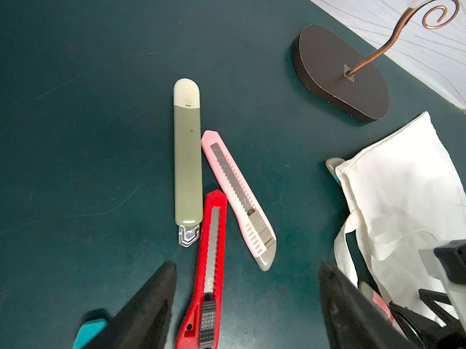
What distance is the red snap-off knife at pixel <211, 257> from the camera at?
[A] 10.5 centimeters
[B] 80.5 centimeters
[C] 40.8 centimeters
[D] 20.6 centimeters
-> D
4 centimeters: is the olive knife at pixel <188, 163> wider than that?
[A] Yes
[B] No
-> B
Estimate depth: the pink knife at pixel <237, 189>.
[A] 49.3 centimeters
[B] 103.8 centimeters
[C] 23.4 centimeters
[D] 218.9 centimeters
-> C
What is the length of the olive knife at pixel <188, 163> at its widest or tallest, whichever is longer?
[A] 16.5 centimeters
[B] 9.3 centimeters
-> A
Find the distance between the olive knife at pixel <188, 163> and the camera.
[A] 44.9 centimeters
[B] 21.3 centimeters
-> B
